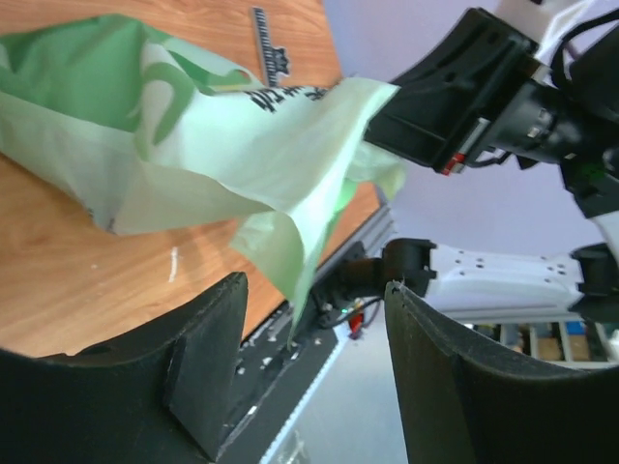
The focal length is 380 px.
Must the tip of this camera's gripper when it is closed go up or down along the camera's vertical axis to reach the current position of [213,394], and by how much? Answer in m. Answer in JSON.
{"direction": "down", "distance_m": 0.026}

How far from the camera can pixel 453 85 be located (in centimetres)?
24.2

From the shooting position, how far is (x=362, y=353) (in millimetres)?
653

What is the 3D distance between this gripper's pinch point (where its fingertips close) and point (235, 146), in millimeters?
89

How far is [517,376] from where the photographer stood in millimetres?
50

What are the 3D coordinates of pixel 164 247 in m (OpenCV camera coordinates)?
(-0.138, 0.011, 0.345)

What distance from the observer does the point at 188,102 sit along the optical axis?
188 millimetres

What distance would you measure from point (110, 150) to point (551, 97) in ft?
0.935

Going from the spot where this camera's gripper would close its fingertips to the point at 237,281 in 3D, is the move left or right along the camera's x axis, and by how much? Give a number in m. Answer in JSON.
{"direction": "left", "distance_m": 0.027}

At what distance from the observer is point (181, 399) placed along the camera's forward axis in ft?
0.265

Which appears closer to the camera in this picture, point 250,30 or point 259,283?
point 259,283

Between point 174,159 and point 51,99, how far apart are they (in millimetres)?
87

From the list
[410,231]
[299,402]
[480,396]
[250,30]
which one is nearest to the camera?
[480,396]

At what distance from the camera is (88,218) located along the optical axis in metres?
0.289

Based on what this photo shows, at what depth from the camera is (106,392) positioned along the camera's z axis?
5.2 cm

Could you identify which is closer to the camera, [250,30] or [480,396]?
[480,396]

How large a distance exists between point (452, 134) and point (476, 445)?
9.32 inches

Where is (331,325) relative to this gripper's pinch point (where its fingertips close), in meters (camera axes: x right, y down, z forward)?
(0.024, 0.112, 0.402)

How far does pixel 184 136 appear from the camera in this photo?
0.184 metres

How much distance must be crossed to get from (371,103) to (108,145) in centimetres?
15.0

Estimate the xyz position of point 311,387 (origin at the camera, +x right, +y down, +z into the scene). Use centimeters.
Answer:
(-0.5, 20.4, 50.7)

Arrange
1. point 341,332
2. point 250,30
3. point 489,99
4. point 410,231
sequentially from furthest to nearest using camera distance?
1. point 410,231
2. point 341,332
3. point 250,30
4. point 489,99

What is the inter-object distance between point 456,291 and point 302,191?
0.417 metres

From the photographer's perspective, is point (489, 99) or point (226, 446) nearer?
point (489, 99)

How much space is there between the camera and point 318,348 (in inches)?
21.00

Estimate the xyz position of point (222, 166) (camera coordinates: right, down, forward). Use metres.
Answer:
(-0.047, -0.035, 0.190)

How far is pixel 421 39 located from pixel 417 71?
538 mm
